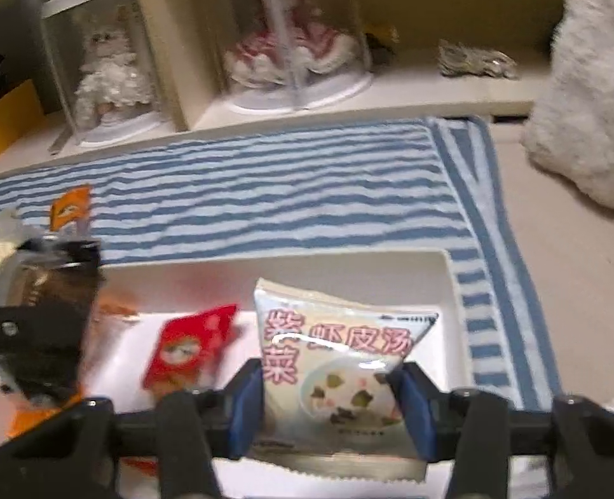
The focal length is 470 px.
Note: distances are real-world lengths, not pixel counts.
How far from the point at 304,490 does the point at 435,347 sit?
12.4cm

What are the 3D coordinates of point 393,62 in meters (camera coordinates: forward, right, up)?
(0.619, 0.118, 0.263)

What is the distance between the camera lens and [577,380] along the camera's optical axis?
26.2cm

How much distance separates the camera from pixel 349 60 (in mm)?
546

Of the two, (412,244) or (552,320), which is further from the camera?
(412,244)

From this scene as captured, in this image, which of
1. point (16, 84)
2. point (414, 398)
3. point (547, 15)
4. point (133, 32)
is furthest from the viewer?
point (16, 84)

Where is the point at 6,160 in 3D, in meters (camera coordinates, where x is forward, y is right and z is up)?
(0.660, -0.500, 0.150)

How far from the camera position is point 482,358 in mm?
277

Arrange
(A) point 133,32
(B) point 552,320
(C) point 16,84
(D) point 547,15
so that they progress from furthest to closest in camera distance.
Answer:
(C) point 16,84
(D) point 547,15
(A) point 133,32
(B) point 552,320

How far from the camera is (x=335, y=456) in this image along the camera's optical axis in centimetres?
12.4

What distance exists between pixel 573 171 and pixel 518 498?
0.296m

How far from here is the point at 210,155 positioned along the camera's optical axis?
1.672 ft

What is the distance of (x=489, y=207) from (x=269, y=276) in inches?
7.48

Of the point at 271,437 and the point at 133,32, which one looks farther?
the point at 133,32

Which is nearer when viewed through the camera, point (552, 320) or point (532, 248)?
point (552, 320)

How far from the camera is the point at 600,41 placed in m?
0.306

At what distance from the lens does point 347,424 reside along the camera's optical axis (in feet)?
0.407

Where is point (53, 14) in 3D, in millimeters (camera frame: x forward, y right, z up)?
(487, -327, 301)

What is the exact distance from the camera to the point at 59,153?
61.1 centimetres

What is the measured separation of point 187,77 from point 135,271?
0.997 feet

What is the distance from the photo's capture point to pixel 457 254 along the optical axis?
0.339 m

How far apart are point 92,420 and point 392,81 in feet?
1.849

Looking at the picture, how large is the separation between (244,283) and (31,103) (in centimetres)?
73.5
